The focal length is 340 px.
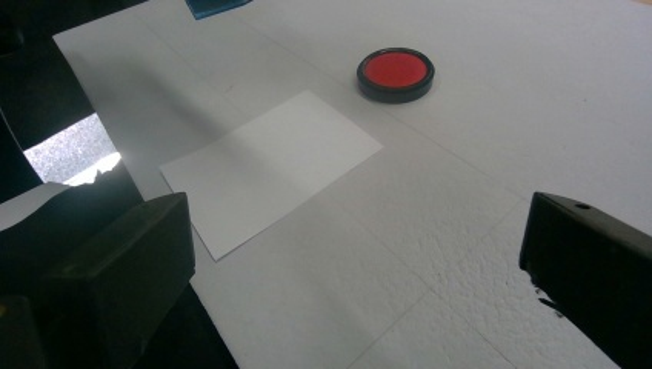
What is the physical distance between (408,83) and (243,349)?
23.6 cm

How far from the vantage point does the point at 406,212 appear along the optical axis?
224mm

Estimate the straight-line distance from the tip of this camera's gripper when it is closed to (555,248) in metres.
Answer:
0.058

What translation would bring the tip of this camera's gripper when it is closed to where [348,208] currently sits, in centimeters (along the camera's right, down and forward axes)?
(0.7, 1.0, 12.0)

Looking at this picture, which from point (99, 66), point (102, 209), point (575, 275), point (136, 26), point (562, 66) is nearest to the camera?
point (575, 275)

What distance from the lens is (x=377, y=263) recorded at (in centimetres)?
20.5

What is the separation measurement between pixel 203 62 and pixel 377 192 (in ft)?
0.850

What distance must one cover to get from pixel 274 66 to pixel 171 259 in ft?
1.002

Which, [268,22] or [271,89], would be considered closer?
[271,89]

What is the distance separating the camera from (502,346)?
0.555 ft

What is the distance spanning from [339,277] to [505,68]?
0.248 meters

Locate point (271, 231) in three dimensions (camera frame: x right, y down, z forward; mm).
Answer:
(-37, 32, 227)

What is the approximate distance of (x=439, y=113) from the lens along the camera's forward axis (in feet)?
0.913

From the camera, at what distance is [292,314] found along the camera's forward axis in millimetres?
192

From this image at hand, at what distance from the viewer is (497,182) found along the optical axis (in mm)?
230

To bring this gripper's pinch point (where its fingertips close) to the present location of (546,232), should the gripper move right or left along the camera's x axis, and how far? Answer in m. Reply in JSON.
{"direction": "right", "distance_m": 0.046}

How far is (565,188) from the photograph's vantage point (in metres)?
0.221

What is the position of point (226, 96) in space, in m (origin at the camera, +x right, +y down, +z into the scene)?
(-0.096, -0.086, 0.327)

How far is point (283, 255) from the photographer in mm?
215

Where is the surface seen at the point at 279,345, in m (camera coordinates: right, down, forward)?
(-0.025, 0.089, 0.183)

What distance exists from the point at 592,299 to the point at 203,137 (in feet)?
0.933

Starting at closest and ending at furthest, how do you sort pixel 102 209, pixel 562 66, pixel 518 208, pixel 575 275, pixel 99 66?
pixel 575 275, pixel 518 208, pixel 102 209, pixel 562 66, pixel 99 66

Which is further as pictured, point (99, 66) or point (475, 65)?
point (99, 66)

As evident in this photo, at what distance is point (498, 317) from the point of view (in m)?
0.178

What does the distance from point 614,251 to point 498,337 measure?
5.13 inches

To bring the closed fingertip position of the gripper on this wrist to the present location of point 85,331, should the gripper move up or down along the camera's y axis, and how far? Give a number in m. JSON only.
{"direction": "down", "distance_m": 0.018}

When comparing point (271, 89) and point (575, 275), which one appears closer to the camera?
point (575, 275)
